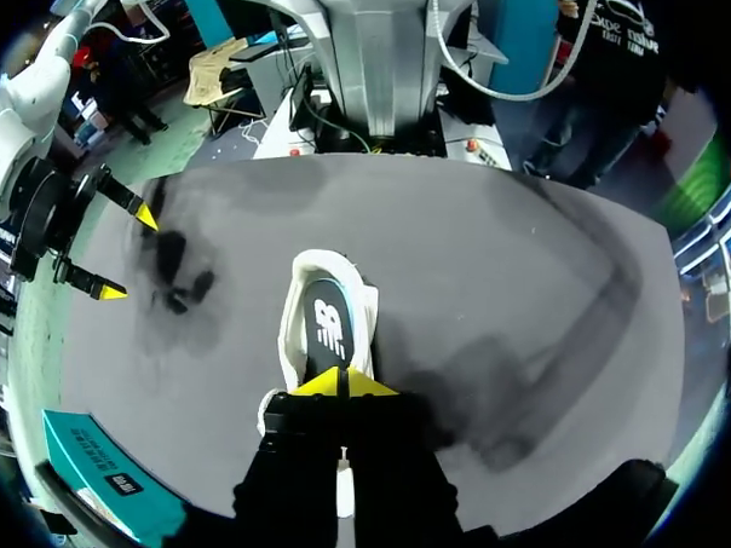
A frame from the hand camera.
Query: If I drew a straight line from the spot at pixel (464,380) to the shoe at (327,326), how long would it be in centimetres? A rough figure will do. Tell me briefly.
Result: Around 17 centimeters, point to point.
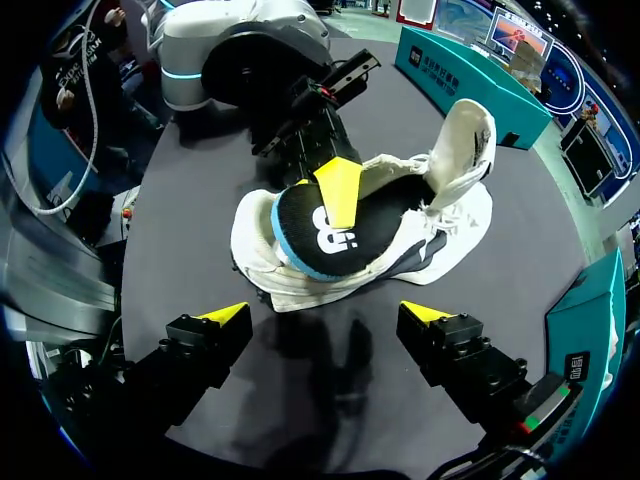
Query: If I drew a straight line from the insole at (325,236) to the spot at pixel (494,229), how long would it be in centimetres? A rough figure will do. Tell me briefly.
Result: Around 28 centimeters, point to point.
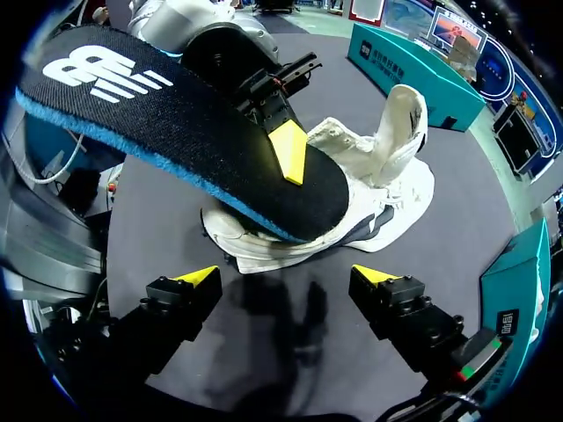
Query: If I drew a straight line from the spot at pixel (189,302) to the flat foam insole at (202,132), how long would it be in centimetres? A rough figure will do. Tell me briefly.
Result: Around 8 centimeters, point to point.
